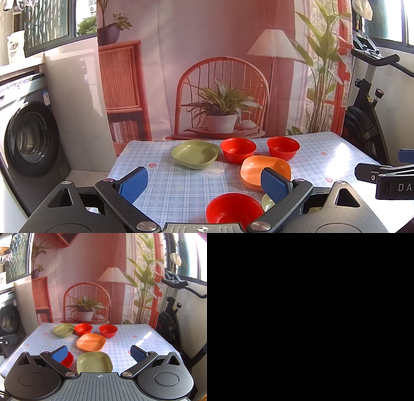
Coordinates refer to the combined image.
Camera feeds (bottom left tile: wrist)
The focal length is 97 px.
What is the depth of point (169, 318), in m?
0.775
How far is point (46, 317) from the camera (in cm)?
83.7
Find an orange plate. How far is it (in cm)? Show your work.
Position in the image: (91, 342)
Edges: (76, 341), (105, 343)
Size in the image = sqrt((105 - 76)**2 + (343 - 341)**2) = 29 px
Real size ~ 15.7 cm
Distance = focal length * real size / size in the image = 97 * 15.7 / 29 = 52.5 cm
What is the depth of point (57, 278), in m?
0.687
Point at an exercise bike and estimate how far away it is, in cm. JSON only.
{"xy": [172, 310], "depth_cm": 74.0}
